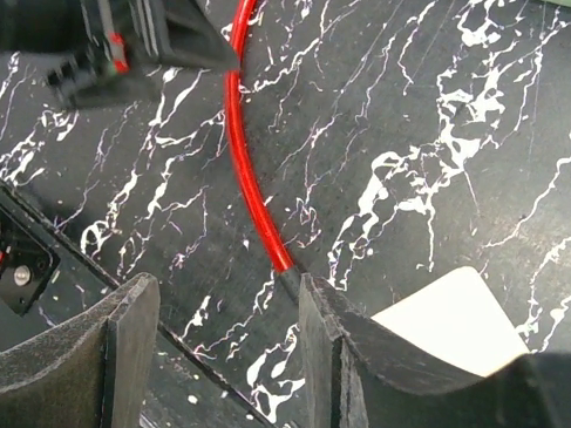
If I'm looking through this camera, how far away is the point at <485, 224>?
Around 34.9 centimetres.
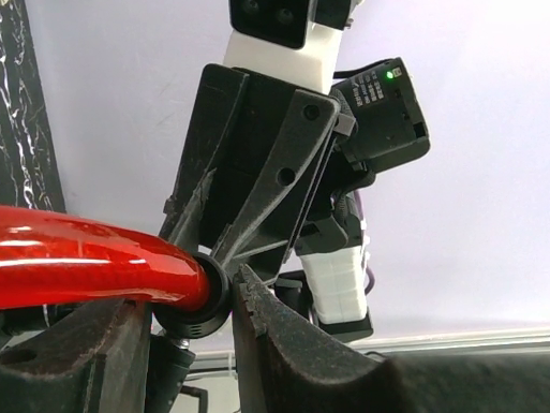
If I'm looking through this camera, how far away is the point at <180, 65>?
Around 73.9 centimetres.
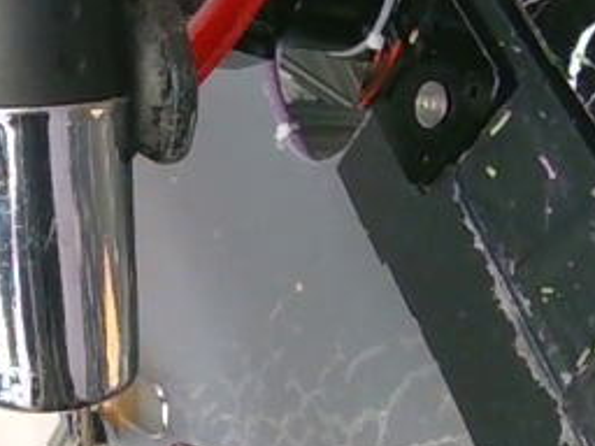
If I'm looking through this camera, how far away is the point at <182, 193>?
Around 69.1 centimetres.
